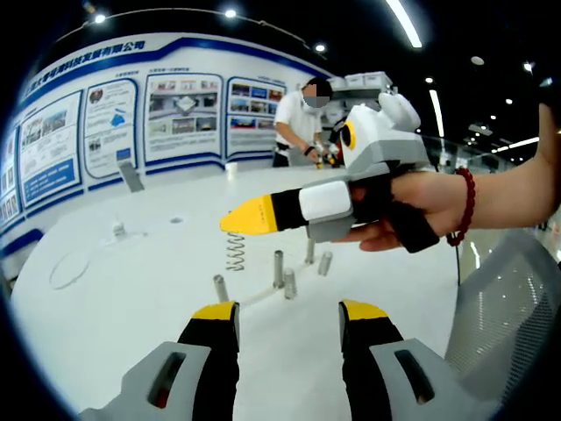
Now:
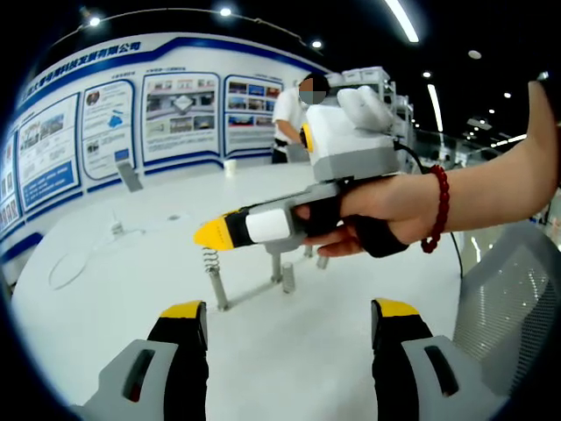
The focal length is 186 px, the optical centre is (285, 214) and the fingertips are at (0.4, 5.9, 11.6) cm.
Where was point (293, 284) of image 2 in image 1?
[294, 290]
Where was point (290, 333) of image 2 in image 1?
[289, 338]
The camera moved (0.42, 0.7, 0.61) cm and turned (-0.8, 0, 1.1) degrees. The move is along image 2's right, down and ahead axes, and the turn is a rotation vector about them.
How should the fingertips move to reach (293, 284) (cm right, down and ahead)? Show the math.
In image 1: (294, 290)
Lens distortion: small
Without the rotation = (294, 290) rotated by (0.8, 0, -1.1) degrees = (295, 287)
Parallax in y = 287 - 284 = 3 px, too small to triangulate
Depth ≈ 23.4 cm
Right of the camera ≈ 1.0 cm
Down from the camera ≈ 9.3 cm
Offset = (right, down, depth) - fingertips = (1.0, 9.3, 23.4) - (0.4, 5.9, 11.6) = (0.6, 3.4, 11.8) cm
Between the fingers? no
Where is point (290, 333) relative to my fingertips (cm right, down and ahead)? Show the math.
In image 1: (289, 338)
Lens distortion: too large to triangulate
Depth ≈ 16.8 cm
Right of the camera ≈ 0.5 cm
Down from the camera ≈ 12.6 cm
Offset = (right, down, depth) - fingertips = (0.5, 12.6, 16.8) - (0.4, 5.9, 11.6) = (0.1, 6.7, 5.2) cm
Between the fingers? no
